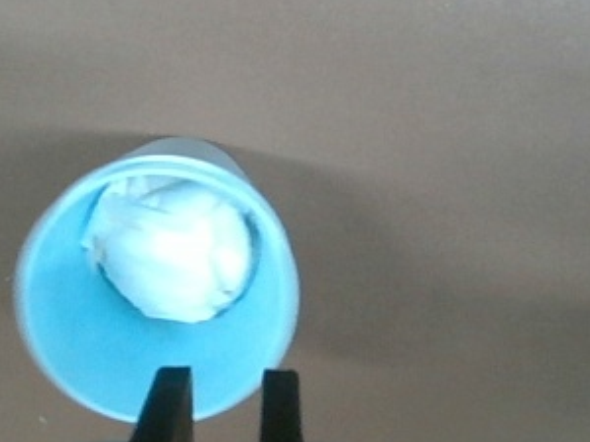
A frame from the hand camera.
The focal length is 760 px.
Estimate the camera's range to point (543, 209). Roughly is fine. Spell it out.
thirty-one centimetres
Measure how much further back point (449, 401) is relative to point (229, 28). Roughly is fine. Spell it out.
five centimetres
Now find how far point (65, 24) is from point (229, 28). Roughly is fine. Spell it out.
six centimetres
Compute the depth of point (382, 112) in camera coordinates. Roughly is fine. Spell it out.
thirty centimetres
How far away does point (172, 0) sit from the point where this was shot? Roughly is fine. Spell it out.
twenty-eight centimetres
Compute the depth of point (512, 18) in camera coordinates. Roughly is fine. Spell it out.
twenty-nine centimetres
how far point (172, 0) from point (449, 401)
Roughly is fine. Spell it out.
twenty centimetres
